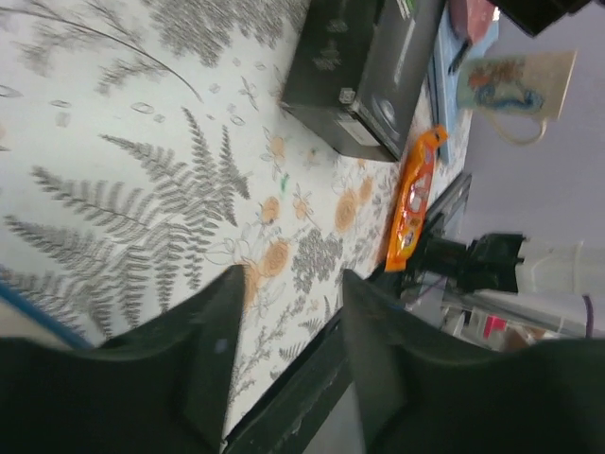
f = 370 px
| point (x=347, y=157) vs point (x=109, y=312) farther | point (x=347, y=157) |
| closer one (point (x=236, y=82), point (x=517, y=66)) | point (x=236, y=82) |
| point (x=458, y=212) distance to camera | 79 centimeters |
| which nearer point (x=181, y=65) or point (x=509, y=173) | point (x=181, y=65) |
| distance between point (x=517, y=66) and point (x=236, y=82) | 48 centimeters |
